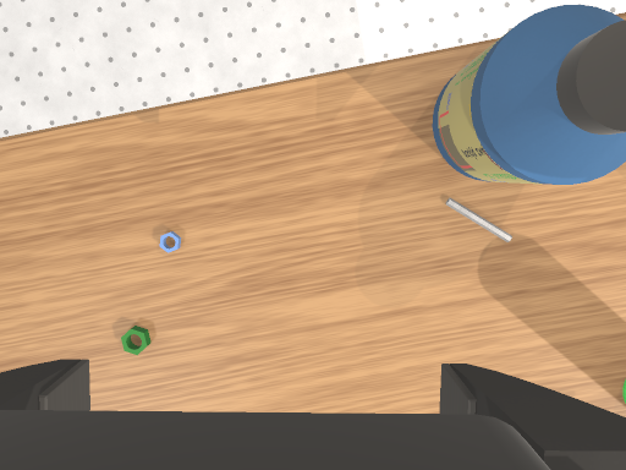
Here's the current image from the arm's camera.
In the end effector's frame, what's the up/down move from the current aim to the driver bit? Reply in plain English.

Offset is 1.7 inches up.

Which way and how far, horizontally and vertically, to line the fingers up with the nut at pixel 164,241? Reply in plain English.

Move 2.4 inches left and 1.2 inches up to align with the nut at pixel 164,241.

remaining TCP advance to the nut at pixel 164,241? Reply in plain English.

Close to 4.9 inches.

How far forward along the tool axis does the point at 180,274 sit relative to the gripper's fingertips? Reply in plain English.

5.0 inches forward.

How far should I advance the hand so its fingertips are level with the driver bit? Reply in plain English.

The driver bit: 4.5 inches.

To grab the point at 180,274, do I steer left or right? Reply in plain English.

Left, that's it.

